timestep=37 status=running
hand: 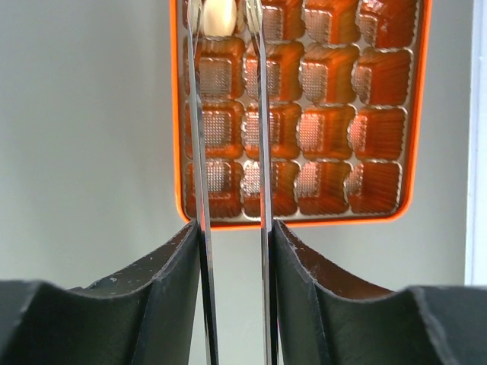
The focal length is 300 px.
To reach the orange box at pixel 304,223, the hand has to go right.
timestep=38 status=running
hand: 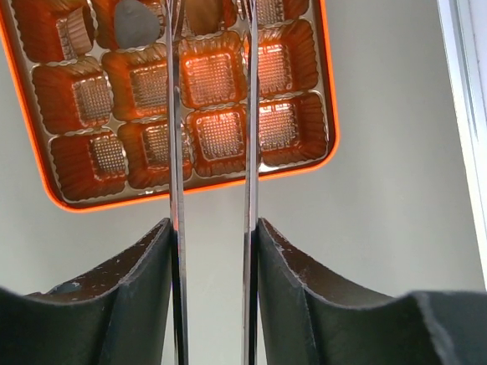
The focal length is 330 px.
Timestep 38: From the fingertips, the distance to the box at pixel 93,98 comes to fifteen centimetres.
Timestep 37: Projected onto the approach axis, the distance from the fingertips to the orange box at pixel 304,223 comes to four centimetres.
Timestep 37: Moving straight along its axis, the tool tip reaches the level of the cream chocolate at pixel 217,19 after fourteen centimetres.
